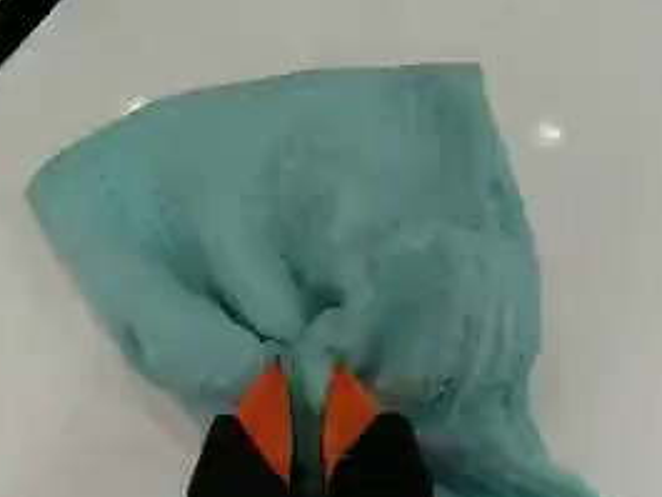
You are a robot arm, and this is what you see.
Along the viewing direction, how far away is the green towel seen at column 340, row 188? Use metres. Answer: 0.205
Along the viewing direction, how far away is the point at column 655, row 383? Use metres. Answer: 0.217
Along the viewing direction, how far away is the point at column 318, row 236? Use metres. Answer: 0.198
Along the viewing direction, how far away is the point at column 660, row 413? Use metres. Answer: 0.213
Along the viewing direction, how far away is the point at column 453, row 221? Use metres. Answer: 0.196
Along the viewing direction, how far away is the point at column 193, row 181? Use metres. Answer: 0.213
